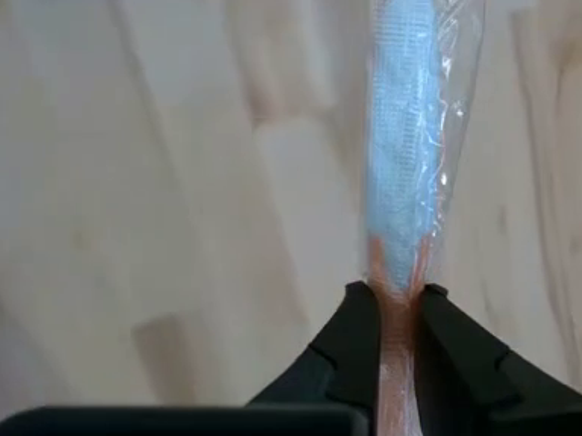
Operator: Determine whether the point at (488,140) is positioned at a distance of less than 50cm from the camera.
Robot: Yes.
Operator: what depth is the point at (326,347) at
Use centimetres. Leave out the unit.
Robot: 7.4
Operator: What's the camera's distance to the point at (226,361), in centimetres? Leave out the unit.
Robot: 26.9
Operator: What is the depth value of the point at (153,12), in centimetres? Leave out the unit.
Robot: 23.4
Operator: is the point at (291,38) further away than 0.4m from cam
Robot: No.
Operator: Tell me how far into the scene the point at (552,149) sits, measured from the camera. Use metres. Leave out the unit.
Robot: 0.283
